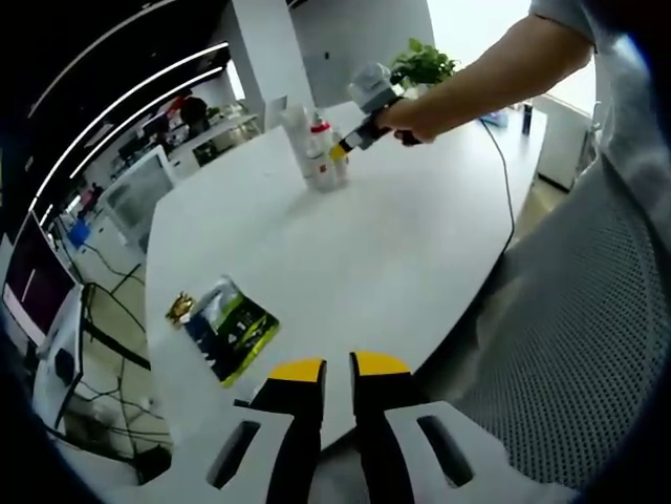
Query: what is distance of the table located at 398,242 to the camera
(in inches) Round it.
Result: 12
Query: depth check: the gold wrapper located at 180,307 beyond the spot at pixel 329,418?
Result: yes
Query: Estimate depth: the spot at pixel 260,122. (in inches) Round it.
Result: 86
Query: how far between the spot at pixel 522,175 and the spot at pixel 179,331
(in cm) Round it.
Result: 78
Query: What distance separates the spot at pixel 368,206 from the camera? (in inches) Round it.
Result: 15
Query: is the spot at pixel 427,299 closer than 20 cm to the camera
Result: no
